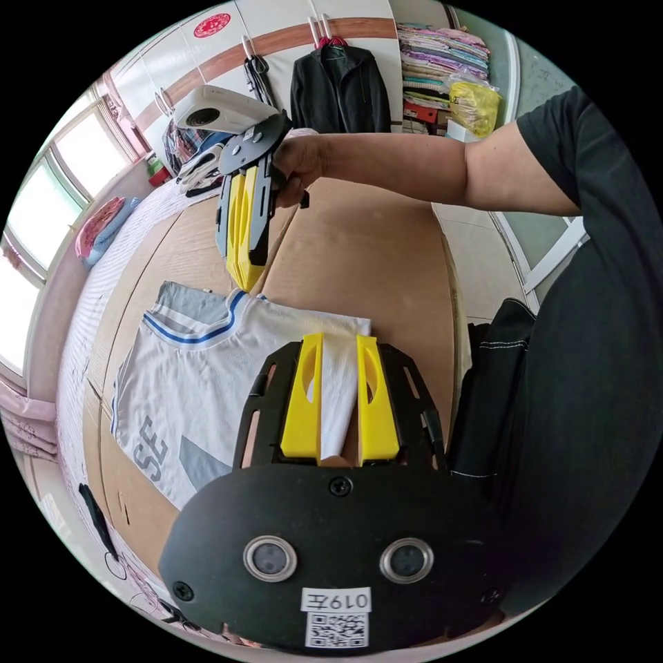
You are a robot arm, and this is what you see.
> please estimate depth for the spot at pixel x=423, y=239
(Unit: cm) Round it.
34 cm.
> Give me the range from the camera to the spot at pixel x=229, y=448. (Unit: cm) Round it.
25 cm.
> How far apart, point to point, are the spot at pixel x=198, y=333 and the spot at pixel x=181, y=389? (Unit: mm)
114 mm.
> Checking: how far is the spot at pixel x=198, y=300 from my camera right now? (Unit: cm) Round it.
36 cm.
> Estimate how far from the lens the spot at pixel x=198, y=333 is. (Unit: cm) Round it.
31 cm.
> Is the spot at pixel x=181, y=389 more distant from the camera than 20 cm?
Yes.
